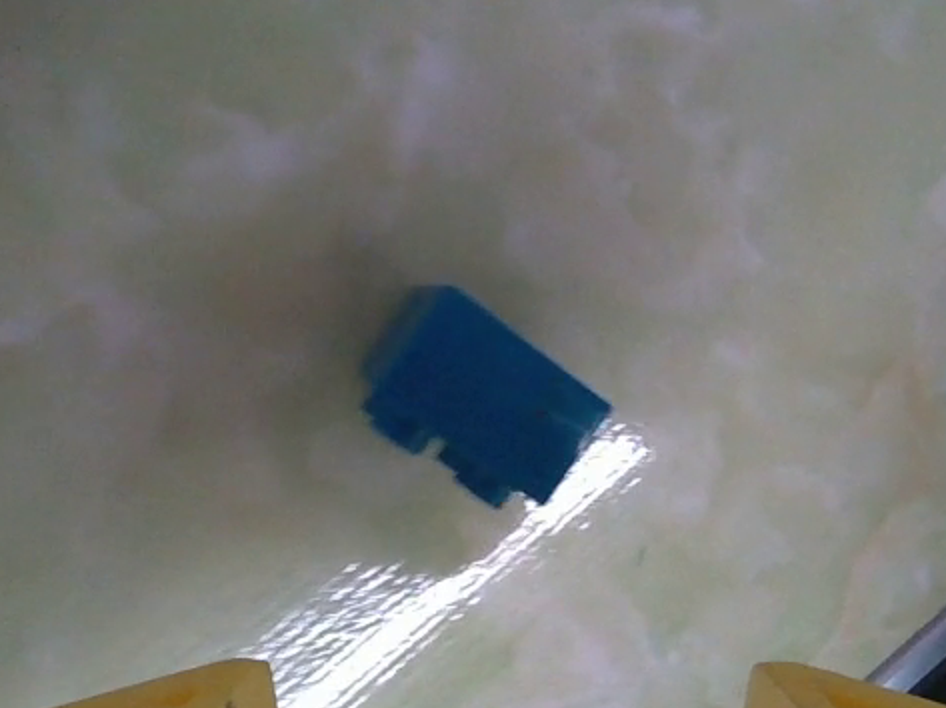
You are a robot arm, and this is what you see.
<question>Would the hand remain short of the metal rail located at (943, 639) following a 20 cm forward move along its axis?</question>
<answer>No.</answer>
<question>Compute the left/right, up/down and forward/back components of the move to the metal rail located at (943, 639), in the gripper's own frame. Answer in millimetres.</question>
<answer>103 mm to the right, 67 mm down and 69 mm forward.</answer>
